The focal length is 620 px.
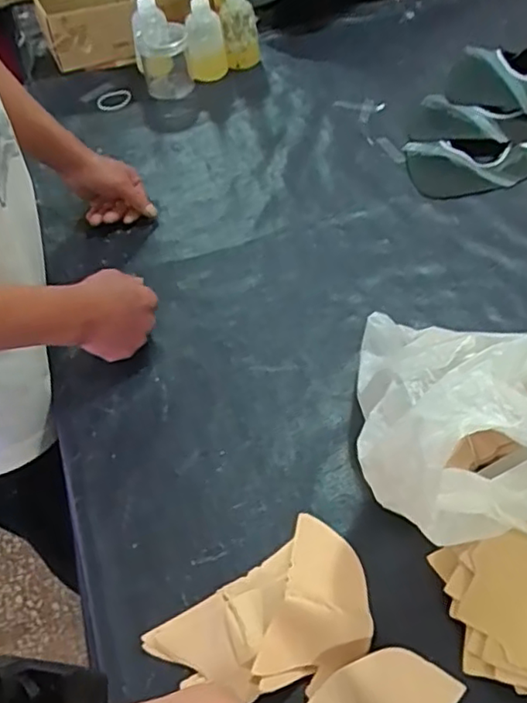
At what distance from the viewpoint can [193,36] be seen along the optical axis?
0.985 meters

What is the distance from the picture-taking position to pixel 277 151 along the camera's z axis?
888 millimetres

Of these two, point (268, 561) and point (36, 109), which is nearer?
point (268, 561)

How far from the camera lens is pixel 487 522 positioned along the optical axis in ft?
1.449

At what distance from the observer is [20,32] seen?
3.958 ft

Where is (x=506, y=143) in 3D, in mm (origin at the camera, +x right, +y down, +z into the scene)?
(330, -282, 839)

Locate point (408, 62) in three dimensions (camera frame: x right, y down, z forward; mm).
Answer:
(243, -485, 1042)

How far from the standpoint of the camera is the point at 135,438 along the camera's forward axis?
1.941 feet

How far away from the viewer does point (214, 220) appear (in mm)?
795

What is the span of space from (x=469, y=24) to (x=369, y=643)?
3.486ft

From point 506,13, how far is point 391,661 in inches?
44.31

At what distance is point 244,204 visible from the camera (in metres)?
0.812

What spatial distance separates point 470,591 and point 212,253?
0.483 meters

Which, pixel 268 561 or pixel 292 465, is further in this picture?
pixel 292 465

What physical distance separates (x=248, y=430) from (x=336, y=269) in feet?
0.802

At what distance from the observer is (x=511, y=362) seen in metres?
0.436

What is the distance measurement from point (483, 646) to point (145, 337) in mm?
407

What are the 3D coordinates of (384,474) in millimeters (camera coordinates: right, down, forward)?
(86, 88, 435)

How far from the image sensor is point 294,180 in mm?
840

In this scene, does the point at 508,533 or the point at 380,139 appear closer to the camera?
the point at 508,533

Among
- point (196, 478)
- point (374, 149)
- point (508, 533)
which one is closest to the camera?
point (508, 533)

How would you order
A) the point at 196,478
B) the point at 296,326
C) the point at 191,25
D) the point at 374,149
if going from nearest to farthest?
the point at 196,478 → the point at 296,326 → the point at 374,149 → the point at 191,25

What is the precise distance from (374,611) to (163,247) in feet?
1.609
